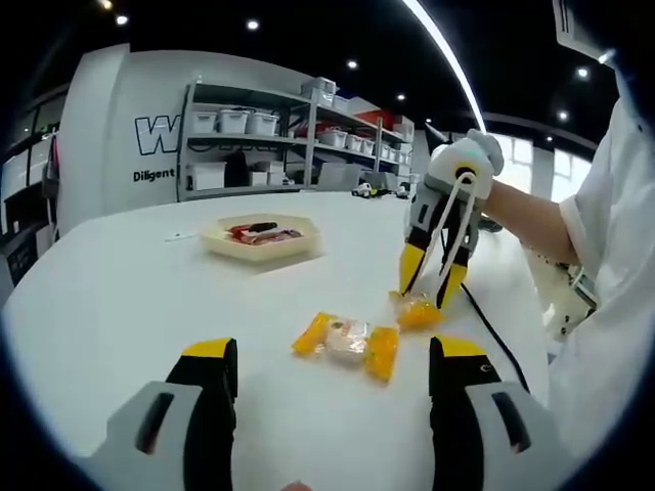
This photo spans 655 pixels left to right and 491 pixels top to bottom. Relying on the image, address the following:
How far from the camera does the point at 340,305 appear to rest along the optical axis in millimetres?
222

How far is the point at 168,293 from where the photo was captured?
19.6 cm

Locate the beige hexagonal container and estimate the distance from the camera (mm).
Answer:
[261, 237], 344 mm

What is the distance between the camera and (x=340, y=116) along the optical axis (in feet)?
8.695

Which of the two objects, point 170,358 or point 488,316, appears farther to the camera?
point 488,316

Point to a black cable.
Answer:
(494, 333)

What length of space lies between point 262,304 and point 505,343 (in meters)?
0.257

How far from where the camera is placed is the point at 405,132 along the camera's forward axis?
3661 millimetres

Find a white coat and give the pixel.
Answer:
(614,246)

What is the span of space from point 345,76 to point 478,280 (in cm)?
404.9

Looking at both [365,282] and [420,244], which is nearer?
[420,244]

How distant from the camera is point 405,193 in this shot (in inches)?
57.77

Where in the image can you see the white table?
(123, 297)

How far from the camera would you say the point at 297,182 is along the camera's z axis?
107.11 inches

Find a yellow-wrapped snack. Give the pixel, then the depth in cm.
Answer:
[420, 312], 18.9 cm

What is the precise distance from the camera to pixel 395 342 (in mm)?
158

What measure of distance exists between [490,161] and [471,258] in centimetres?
27.4

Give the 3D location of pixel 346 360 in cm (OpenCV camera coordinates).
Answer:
(1.1, 8.5, 14.6)

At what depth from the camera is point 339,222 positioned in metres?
0.590

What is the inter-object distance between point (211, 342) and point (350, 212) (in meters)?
0.694

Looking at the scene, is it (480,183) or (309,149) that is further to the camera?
(309,149)

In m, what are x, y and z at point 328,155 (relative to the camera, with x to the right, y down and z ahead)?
(-0.061, -1.338, 3.000)
